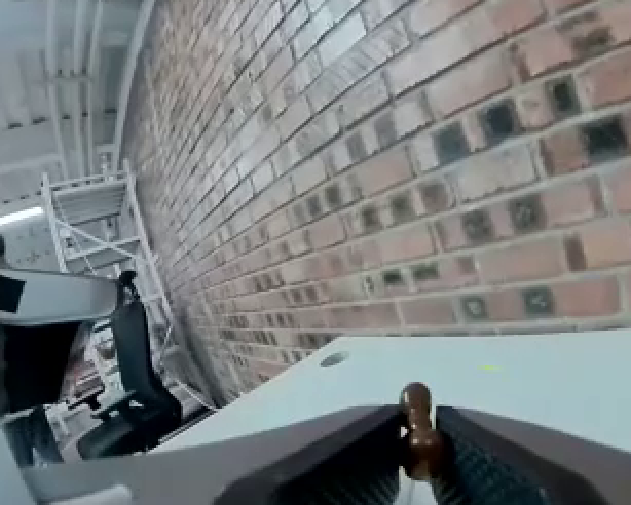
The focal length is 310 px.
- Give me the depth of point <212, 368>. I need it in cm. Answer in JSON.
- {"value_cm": 187.6}
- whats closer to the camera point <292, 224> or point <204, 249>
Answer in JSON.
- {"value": "point <292, 224>"}
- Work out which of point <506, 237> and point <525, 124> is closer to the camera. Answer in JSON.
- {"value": "point <525, 124>"}
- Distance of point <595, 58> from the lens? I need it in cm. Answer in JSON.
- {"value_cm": 20.5}
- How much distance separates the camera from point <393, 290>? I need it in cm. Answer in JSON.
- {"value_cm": 53.2}
